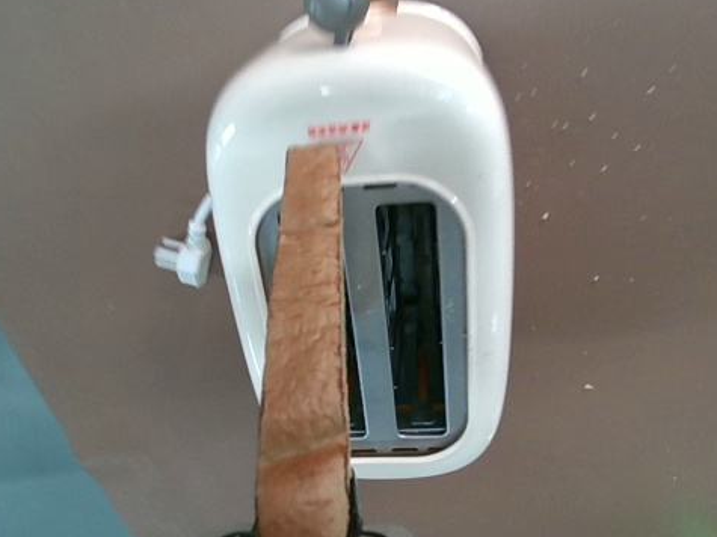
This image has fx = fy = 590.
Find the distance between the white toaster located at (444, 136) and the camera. Maybe 218 mm.
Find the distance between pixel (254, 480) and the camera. Maybe 552 mm.
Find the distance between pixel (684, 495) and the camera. Maybe 521 mm.
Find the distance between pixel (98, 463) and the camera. Maybe 556 mm.
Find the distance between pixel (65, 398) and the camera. Maybe 518 mm.
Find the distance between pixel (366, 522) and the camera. Maybe 571 mm.
